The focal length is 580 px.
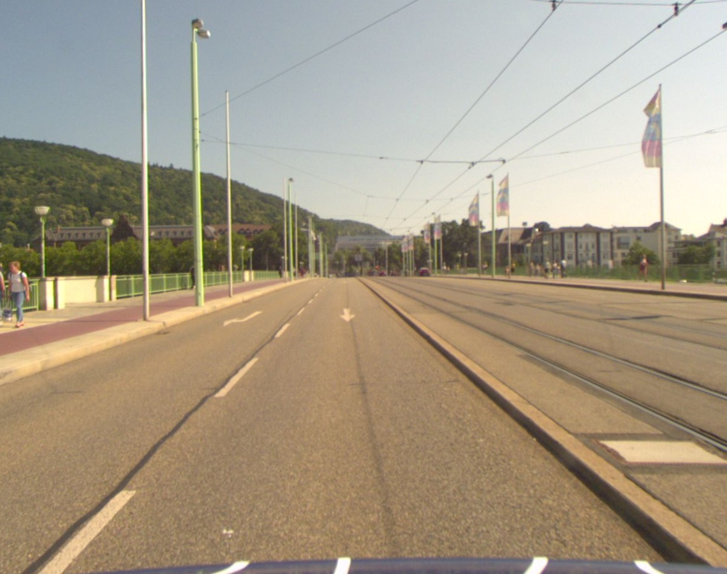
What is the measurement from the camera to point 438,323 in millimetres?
15007

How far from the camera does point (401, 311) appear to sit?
18.9 m

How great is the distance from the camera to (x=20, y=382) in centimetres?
864

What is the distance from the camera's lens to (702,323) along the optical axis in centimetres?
1506

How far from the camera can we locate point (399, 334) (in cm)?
1364

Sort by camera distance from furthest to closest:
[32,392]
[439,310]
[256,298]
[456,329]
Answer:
[256,298]
[439,310]
[456,329]
[32,392]

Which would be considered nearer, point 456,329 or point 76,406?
point 76,406

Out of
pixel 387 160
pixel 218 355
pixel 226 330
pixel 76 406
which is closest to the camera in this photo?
pixel 76 406

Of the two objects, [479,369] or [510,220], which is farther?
[510,220]

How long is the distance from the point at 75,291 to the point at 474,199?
50984 mm

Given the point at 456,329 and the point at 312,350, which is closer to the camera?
the point at 312,350

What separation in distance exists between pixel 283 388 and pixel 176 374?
2323 mm

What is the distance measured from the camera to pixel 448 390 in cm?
760

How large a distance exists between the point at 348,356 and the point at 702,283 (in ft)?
97.1

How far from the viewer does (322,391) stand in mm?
7777

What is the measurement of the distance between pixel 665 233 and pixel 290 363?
2437cm

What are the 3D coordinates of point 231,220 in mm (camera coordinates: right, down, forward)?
(-6441, -3198, 27619)

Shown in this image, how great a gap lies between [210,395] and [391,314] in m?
11.5

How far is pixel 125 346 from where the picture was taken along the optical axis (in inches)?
499

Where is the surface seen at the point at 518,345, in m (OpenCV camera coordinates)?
(2.87, 1.09, 11.04)

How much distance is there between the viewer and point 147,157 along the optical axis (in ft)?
51.6

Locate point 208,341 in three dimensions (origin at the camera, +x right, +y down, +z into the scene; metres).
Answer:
(-3.68, 1.27, 13.57)

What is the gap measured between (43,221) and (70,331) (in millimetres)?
6912
